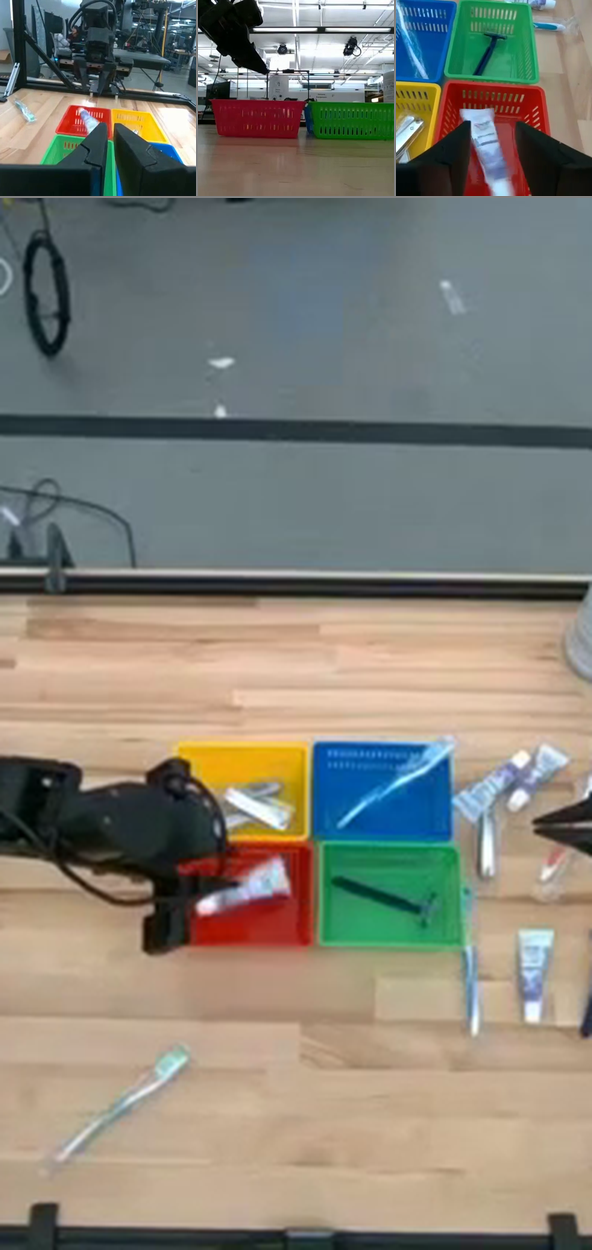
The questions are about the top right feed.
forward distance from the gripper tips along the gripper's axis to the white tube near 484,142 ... 6 cm
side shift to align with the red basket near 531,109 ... right 5 cm
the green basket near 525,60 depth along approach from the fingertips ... 16 cm
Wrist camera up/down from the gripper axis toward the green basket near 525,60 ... up
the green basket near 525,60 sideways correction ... right 6 cm
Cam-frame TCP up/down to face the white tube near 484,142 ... down
